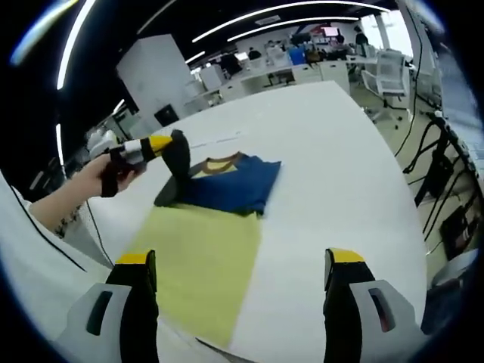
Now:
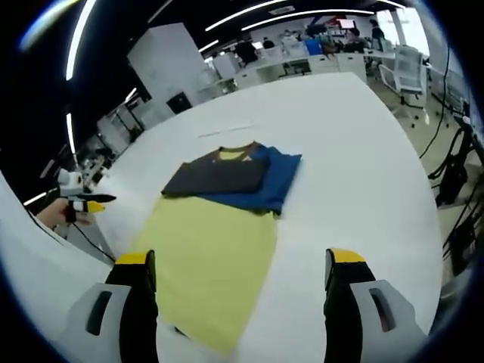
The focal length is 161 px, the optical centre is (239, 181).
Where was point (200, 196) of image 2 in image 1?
[189, 203]
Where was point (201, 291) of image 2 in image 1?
[195, 288]
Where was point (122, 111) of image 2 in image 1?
[109, 123]
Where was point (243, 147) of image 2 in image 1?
[228, 158]
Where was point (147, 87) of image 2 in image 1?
[135, 99]
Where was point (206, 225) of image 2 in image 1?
[196, 229]
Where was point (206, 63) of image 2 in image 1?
[192, 74]
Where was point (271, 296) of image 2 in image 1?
[259, 287]
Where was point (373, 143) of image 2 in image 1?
[349, 146]
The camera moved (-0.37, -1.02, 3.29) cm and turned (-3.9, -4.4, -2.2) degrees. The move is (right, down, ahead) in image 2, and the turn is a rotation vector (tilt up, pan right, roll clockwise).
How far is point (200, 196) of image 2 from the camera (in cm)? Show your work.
In image 1: (189, 203)
Lens distortion: small
With the camera's turn undone = (189, 203) rotated by (3.9, 4.4, 2.2) degrees = (202, 190)
Parallax in y = 190 − 196 = -6 px, too small to triangulate
Depth by eye ≈ 37.2 cm
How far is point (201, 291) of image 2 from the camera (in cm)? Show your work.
In image 1: (195, 288)
Lens distortion: too large to triangulate
Depth by eye ≈ 20.7 cm
